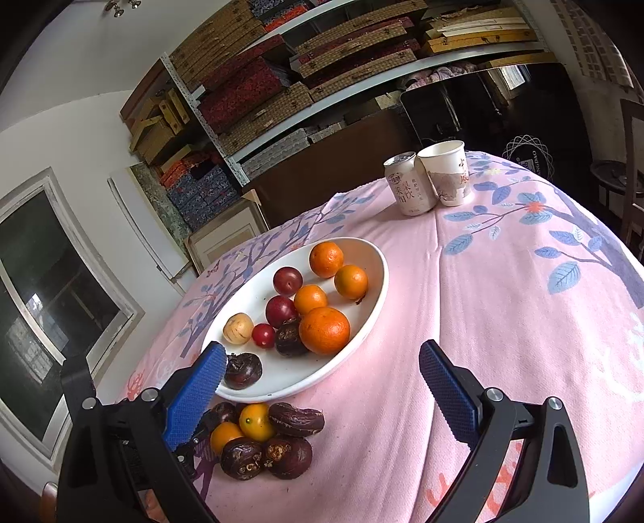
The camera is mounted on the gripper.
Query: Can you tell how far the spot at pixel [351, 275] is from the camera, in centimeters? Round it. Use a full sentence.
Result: In camera coordinates, the spot at pixel [351, 275] has a depth of 26 cm.
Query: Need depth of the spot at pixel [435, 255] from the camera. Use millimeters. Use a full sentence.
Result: Seen from the camera, the spot at pixel [435, 255] lies at a depth of 262 mm.
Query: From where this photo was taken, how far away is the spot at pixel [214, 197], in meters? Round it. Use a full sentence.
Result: The spot at pixel [214, 197] lies at roughly 1.40 m from the camera.
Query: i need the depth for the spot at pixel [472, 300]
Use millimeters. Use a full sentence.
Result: Seen from the camera, the spot at pixel [472, 300] lies at a depth of 187 mm.
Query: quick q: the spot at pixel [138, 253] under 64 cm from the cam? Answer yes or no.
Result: No
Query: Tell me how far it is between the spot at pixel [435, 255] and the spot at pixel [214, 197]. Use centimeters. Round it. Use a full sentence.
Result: distance from the spot at pixel [435, 255] to the spot at pixel [214, 197] is roughly 147 cm
